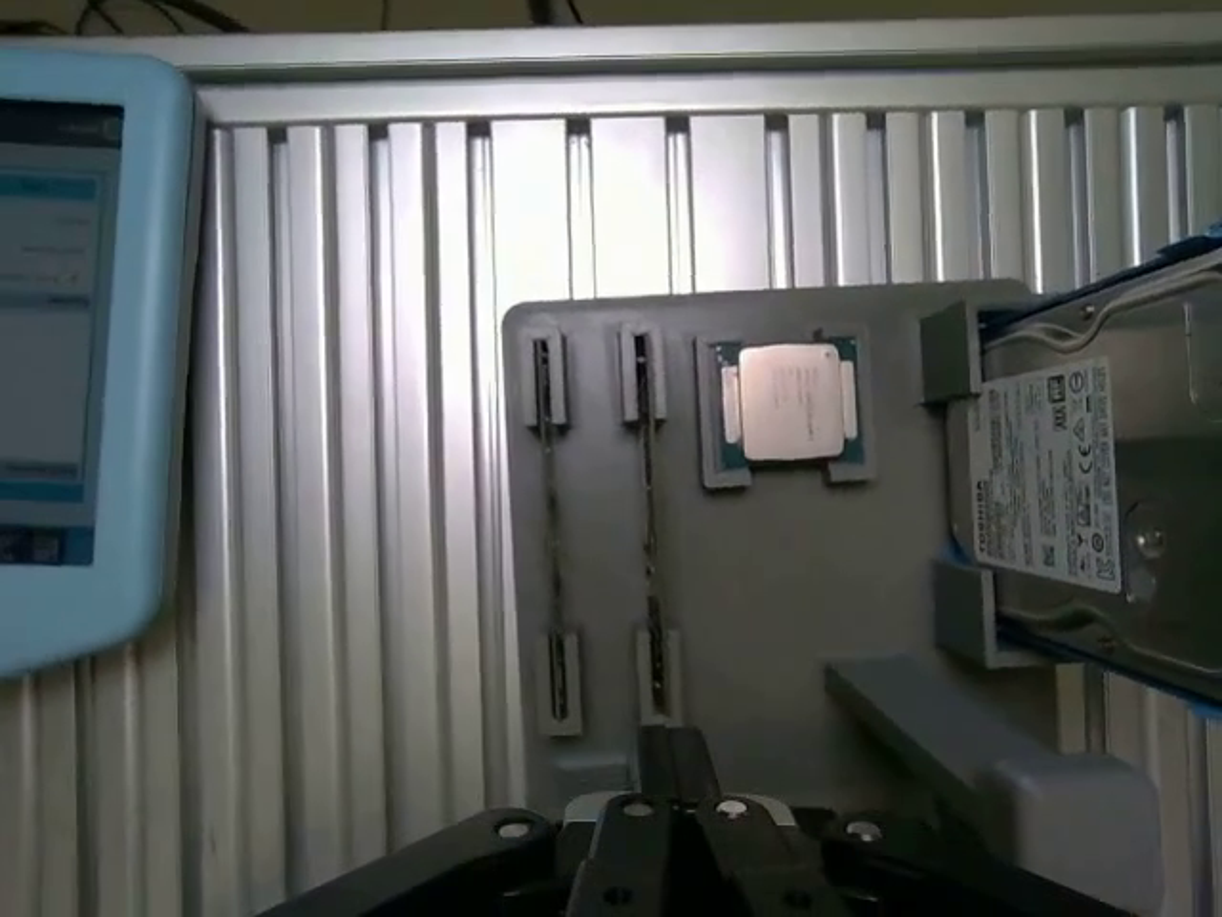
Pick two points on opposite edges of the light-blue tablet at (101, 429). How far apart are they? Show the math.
True span ~ 21.0 cm
Endpoints: (101, 54), (101, 648)
Span in pixels = 648 - 54 = 594 px
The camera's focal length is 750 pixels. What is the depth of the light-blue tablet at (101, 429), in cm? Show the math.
Depth = focal length * true span / span in pixels = 750 * 21.0 / 594 = 26.5 cm
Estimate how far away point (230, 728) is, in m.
0.294
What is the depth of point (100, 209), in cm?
26.5
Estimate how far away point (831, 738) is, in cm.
28.8
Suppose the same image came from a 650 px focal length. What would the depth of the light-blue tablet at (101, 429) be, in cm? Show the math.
Depth = focal length * true span / span in pixels = 650 * 21.0 / 594 = 23.0 cm
